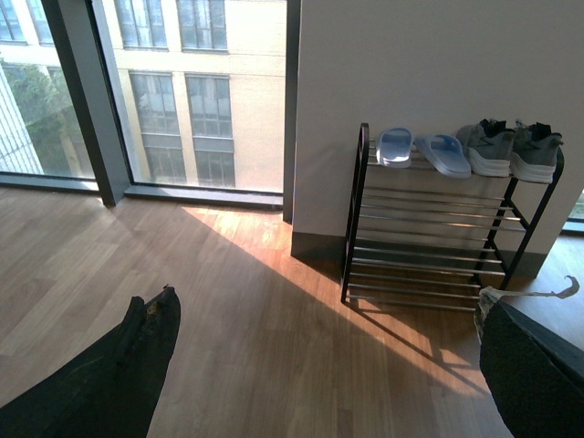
(1) Estimate how far from the lens the surface at x=110, y=186 is.
[1] 63.6 in
[2] 37.9 in
Solution: 1
(2) Find the distance between the surface at x=100, y=318 and the camera.
[1] 70.9 in
[2] 41.9 in
Solution: 2
(3) In this picture, how far from the camera is the surface at x=184, y=327?
[1] 115.1 in
[2] 57.7 in
[3] 40.9 in
[4] 81.5 in
Solution: 3
(4) Which one is more in the foreground, the surface at x=437, y=422 or the surface at x=111, y=48?
[1] the surface at x=111, y=48
[2] the surface at x=437, y=422
Solution: 2
